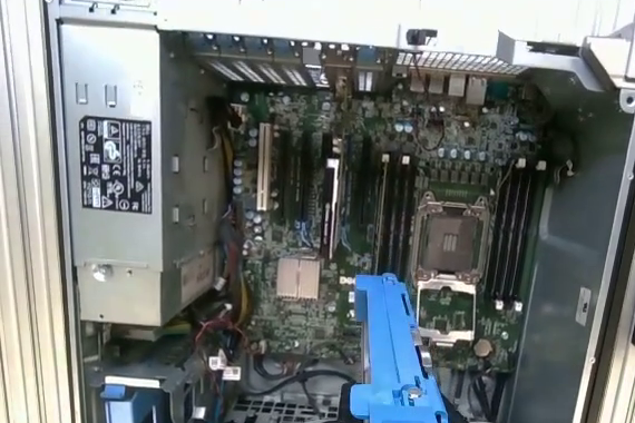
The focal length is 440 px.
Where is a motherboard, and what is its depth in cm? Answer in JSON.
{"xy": [412, 182], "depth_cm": 45.7}
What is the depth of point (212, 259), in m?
0.442
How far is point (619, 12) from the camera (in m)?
0.443
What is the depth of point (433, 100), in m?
0.440
